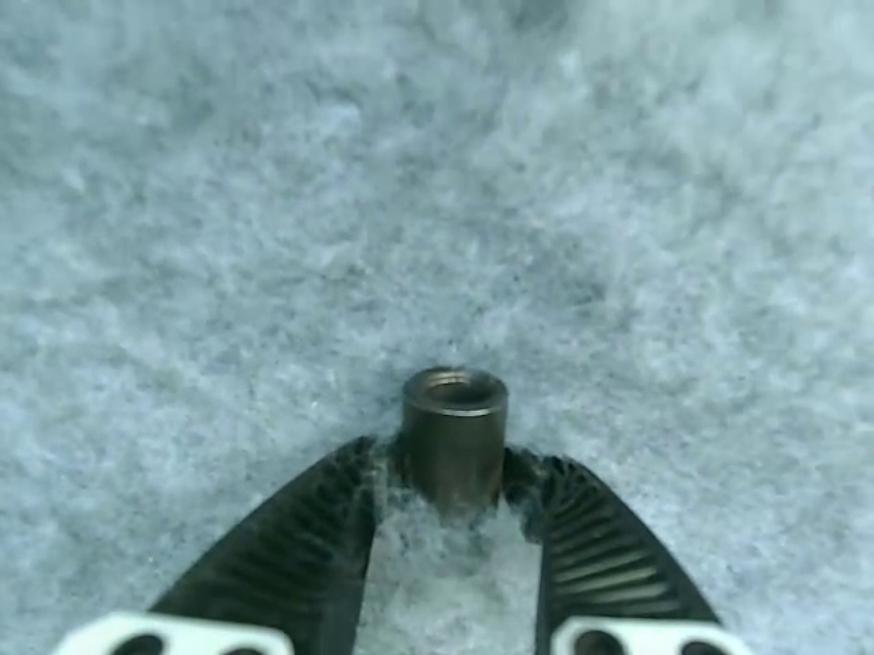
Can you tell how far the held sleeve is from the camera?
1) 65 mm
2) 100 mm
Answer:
2) 100 mm
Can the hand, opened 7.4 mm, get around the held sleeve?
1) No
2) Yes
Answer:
1) No
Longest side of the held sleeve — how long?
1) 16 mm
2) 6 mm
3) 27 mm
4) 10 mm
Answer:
3) 27 mm
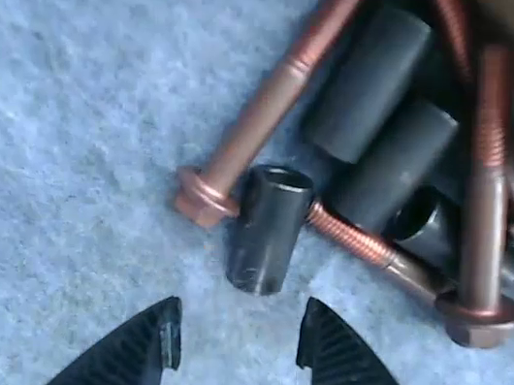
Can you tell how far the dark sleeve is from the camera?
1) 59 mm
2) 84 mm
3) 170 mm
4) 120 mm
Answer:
4) 120 mm
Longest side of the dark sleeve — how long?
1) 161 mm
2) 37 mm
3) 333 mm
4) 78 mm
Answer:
2) 37 mm
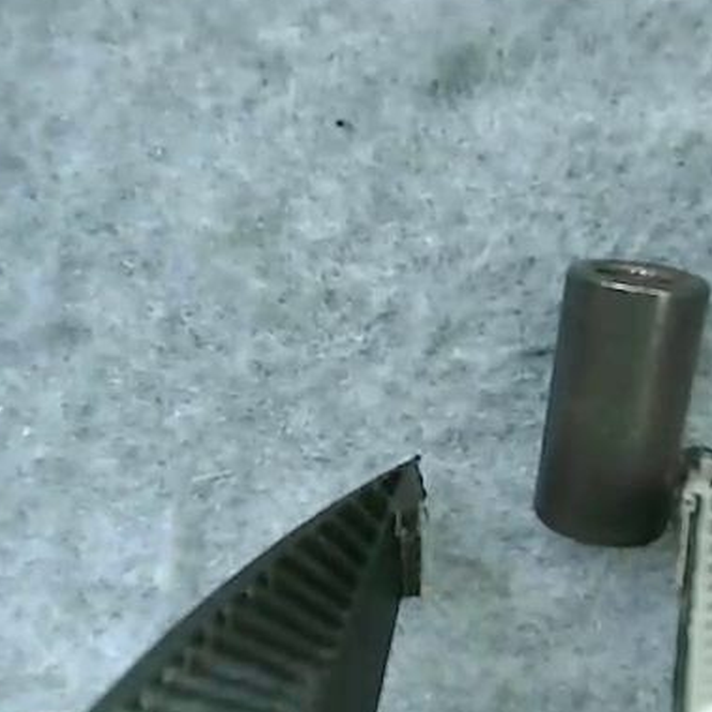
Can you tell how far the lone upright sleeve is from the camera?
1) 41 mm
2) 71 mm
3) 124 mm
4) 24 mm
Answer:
3) 124 mm
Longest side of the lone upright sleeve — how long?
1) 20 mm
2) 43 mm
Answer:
2) 43 mm
